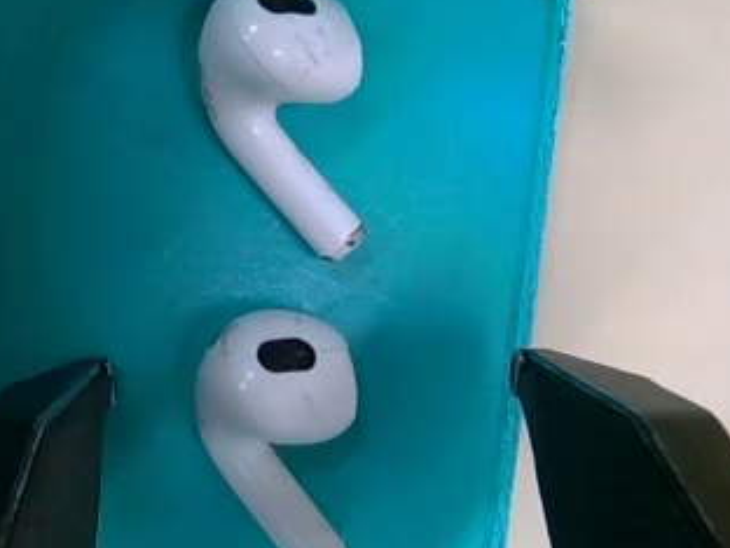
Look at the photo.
Operator: What's the straight distance from the spot at <31, 483> over to the spot at <508, 195>? (in cm) Number only.
Robot: 7.2
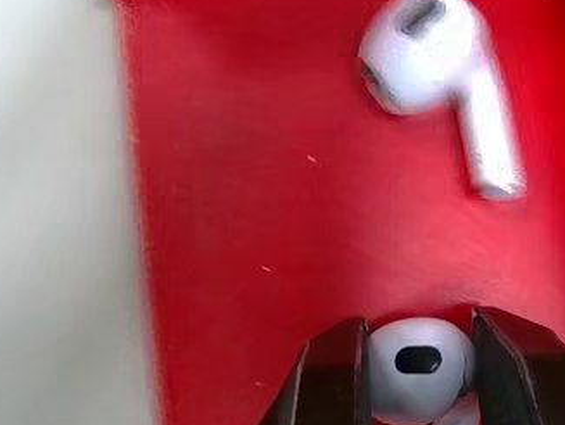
Operator: What's the straight distance from the red tray @ <251, 180> over to the spot at <21, 135>? (in cm) Number only.
Robot: 4.1
